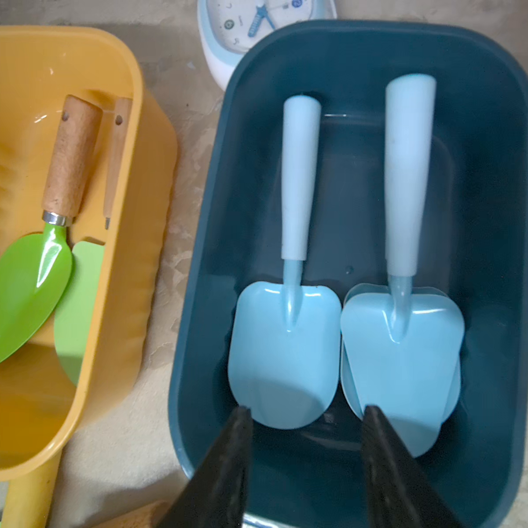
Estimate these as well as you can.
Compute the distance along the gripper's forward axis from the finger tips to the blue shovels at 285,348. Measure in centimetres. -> 8.7
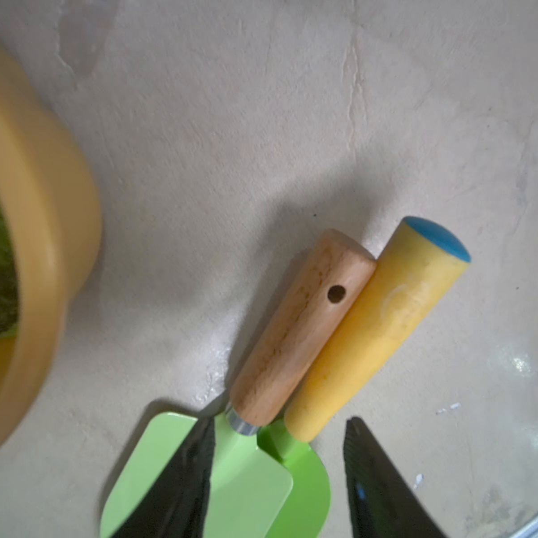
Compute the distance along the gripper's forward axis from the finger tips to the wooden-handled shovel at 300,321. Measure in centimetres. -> 2.4
